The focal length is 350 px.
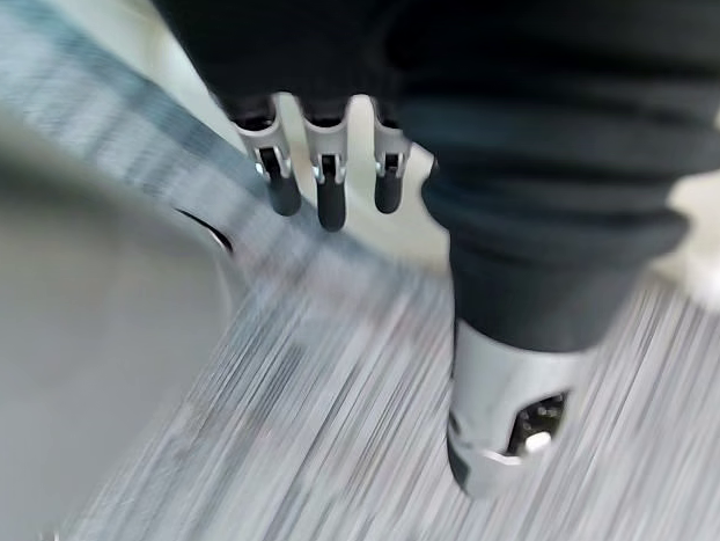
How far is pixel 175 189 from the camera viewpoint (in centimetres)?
52.7

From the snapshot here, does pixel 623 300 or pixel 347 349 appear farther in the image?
pixel 347 349

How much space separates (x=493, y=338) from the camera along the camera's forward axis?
77mm

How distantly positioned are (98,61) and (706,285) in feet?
3.30

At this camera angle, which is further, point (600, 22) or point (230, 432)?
point (230, 432)

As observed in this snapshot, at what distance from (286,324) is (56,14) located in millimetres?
526

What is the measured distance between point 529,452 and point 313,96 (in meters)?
0.14

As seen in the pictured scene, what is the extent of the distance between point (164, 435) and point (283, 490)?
22.1 centimetres

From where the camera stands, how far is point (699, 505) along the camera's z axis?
0.81 metres

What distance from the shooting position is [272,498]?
0.59 meters

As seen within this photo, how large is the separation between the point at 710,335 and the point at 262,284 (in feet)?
3.34

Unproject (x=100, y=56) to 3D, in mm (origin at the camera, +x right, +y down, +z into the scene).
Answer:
(-355, -293, 494)

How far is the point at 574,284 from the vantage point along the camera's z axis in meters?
0.06

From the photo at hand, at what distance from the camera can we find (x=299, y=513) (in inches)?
24.14

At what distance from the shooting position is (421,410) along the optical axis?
0.70 metres

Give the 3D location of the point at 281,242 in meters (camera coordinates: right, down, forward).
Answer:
(-0.129, -0.046, 0.588)

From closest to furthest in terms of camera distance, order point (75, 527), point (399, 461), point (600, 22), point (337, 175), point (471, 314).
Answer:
point (600, 22) < point (471, 314) < point (337, 175) < point (75, 527) < point (399, 461)

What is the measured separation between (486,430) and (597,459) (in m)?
0.85

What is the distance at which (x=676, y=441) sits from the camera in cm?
78.7

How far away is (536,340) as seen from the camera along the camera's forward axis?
0.07 m

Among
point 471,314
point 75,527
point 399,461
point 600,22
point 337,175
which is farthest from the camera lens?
point 399,461

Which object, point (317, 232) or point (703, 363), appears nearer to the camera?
point (317, 232)

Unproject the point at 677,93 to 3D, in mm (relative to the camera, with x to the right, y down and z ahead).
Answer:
(45, -25, 49)
